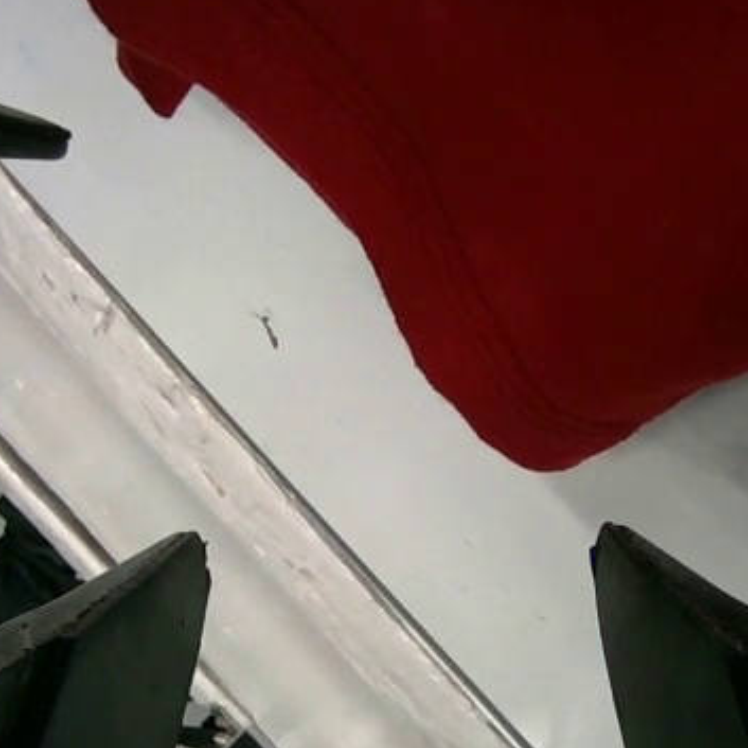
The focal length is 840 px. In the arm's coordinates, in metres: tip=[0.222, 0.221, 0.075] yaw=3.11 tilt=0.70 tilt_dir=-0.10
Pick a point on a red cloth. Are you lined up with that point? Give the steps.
Red cloth: pixel (626, 155)
Going straight down, the gripper lands at: (517, 431)
Error right in the image: about 0.010 m
Error up in the image: about 0.061 m
Image right, in the arm's axes = (cos(yaw), sin(yaw)) = (cos(3.11), sin(3.11)) = (-1.000, 0.032)
Image up, in the arm's axes = (-sin(yaw), cos(yaw)) = (-0.032, -1.000)
Move = error right * image right + error up * image up = 0.010 * (-1.000, 0.032) + 0.061 * (-0.032, -1.000) = (-0.012, -0.061) m
Goal = tip + move = (0.222, 0.221) + (-0.012, -0.061) = (0.210, 0.160) m
Distance to move = sqrt((-0.012)^2 + (-0.061)^2) = 0.062 m
Lined up (within 0.02 m)? 0.062 >= 0.02, so no
